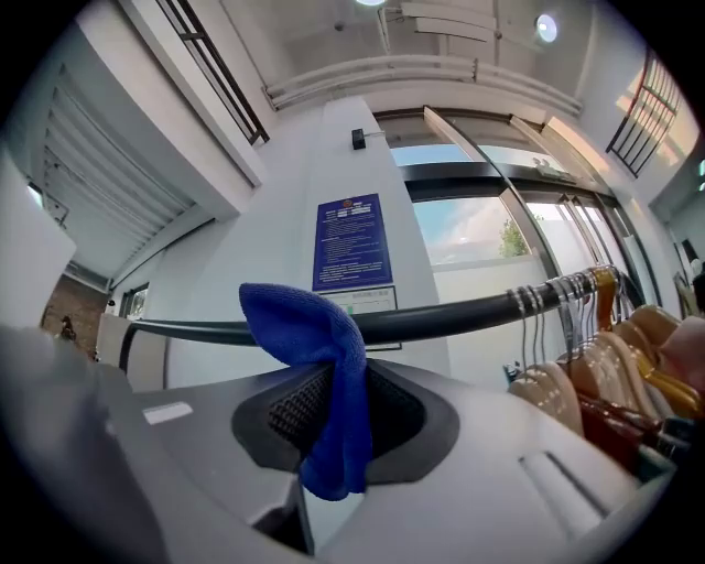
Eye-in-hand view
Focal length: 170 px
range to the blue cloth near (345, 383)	9.5 cm
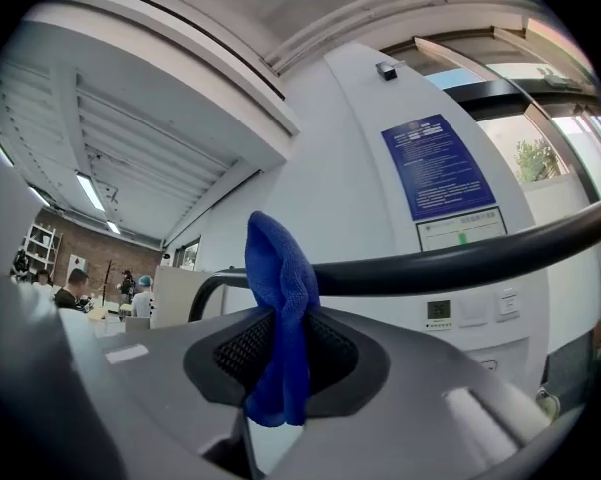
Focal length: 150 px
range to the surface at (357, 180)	60.1 cm
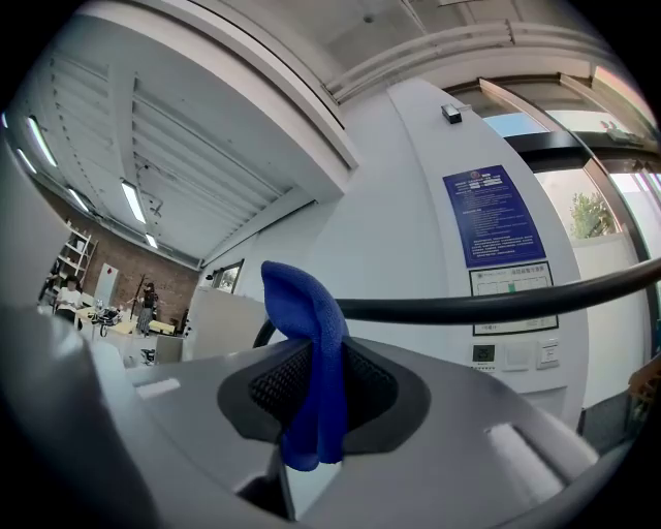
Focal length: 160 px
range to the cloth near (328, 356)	9.5 cm
